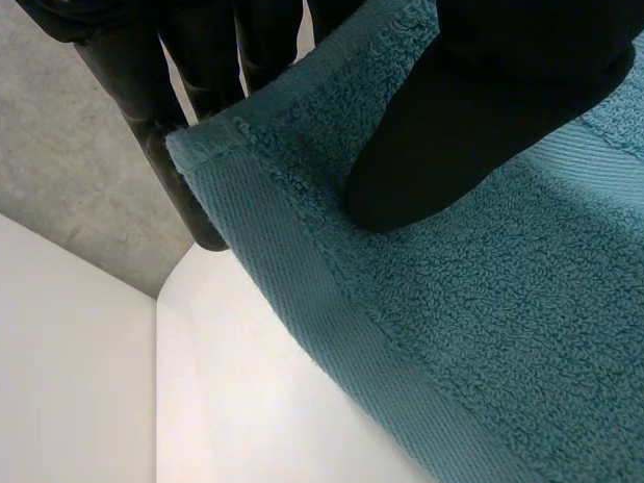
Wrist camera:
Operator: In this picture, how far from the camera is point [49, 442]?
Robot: 287 mm or so.
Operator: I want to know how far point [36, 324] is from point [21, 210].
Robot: roughly 219 mm
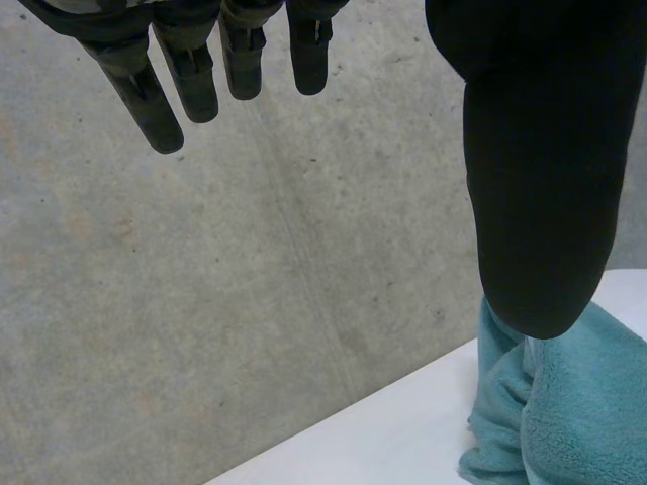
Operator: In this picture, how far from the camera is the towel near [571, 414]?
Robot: 329 mm or so.
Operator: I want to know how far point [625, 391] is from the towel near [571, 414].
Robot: roughly 52 mm
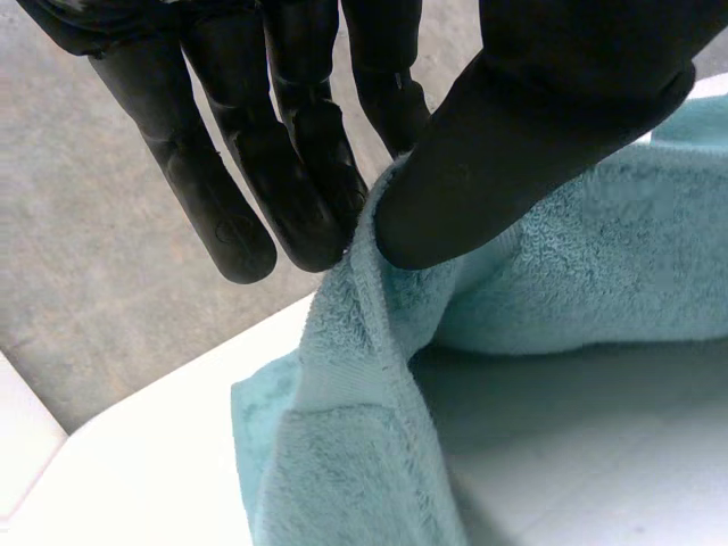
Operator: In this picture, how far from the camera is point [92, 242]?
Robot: 600 mm or so.
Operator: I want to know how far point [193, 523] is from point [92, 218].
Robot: roughly 453 mm
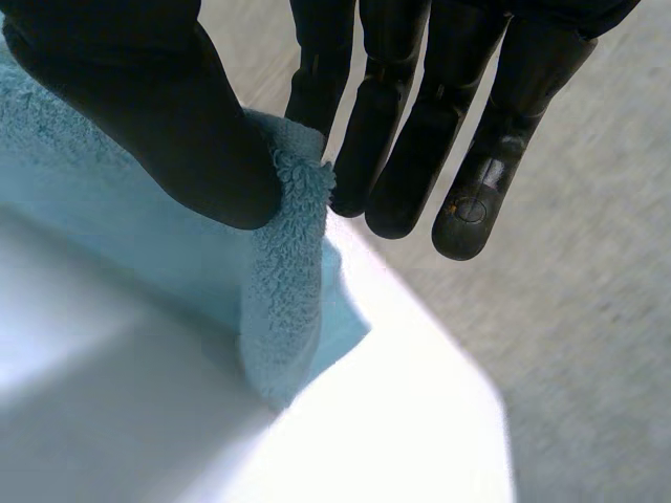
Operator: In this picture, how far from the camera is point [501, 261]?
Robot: 636 mm or so.
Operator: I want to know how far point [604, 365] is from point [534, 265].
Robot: roughly 185 mm
